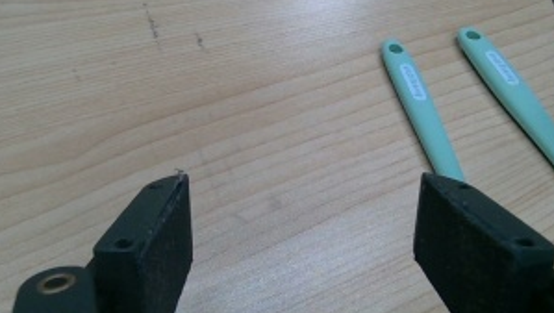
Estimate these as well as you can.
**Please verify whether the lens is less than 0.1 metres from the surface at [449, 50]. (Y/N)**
N

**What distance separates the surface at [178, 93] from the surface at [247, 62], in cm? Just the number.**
4.0

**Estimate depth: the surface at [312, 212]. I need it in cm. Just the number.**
16.6

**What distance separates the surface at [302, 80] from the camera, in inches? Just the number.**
8.1

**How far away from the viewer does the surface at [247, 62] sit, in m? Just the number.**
0.209

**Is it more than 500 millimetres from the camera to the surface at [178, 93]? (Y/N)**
N

